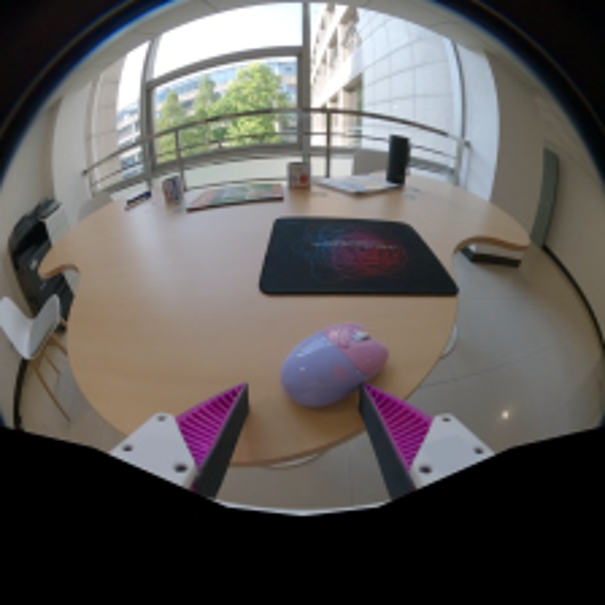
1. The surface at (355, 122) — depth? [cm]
It's 150.7 centimeters away.
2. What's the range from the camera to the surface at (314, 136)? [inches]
Roughly 63.6 inches.
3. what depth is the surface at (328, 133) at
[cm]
It's roughly 154.3 centimeters from the lens.
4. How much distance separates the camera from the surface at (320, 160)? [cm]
It's about 175.8 centimeters away.
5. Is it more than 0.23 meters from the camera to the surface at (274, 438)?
No
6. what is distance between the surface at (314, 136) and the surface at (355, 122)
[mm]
Approximately 371 millimeters.
